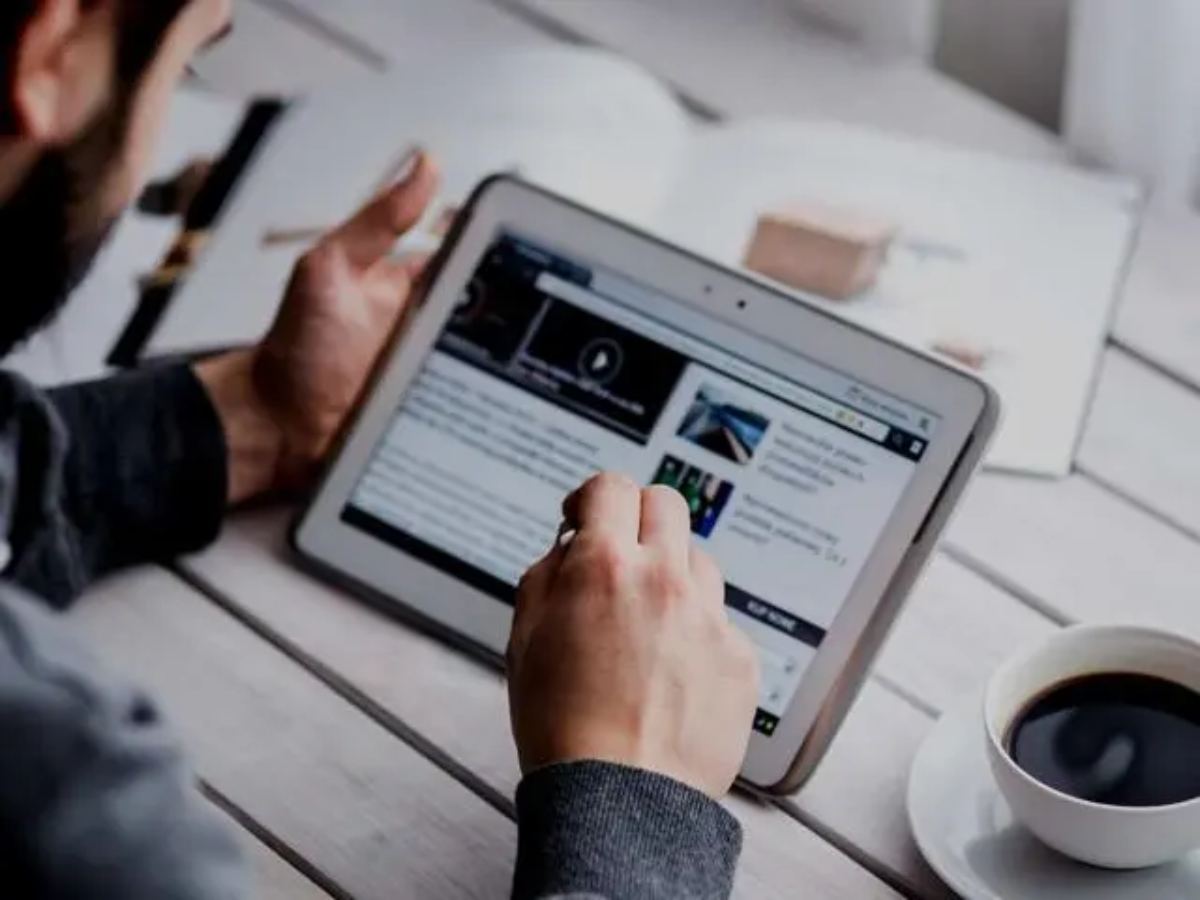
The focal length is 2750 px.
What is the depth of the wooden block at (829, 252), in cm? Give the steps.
Edges: (753, 227), (882, 267)
Physical span: about 6.1 cm
Apparent span = sqrt((882 - 753)^2 + (267 - 227)^2) = 135 px
Distance from the camera = focal length * physical span / apparent span = 2750 * 6.1 / 135 = 124.3 cm
